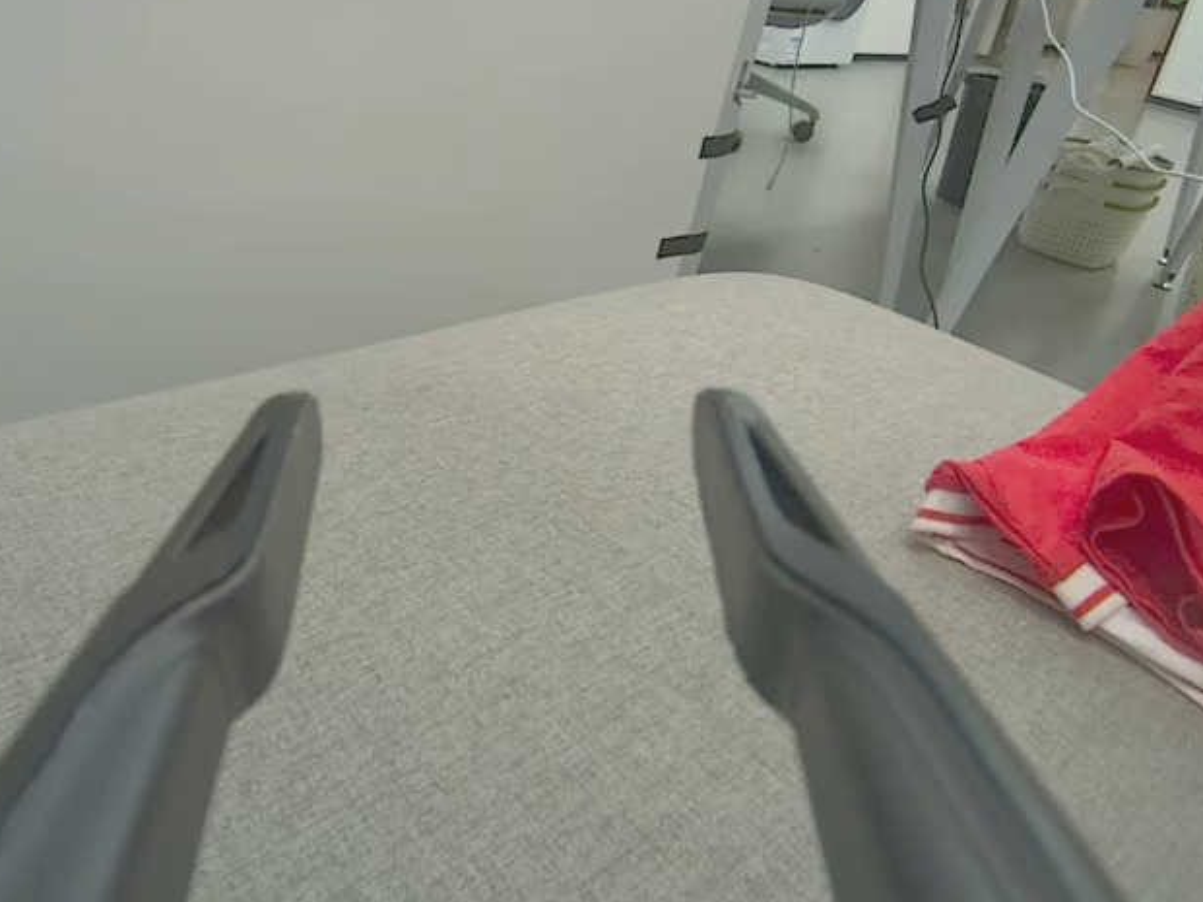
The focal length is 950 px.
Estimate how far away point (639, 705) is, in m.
0.247
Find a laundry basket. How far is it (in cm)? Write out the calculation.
Pixel: (1093, 204)
Opposite edges: (1057, 258), (1123, 155)
Span in pixels = √((1123 − 1057)² + (258 − 155)²) = 122 px
True span ≈ 23.3 cm
Depth = focal length × true span / span in pixels = 950 × 23.3 / 122 = 181.4 cm
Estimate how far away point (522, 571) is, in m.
0.289
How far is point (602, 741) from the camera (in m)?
0.233
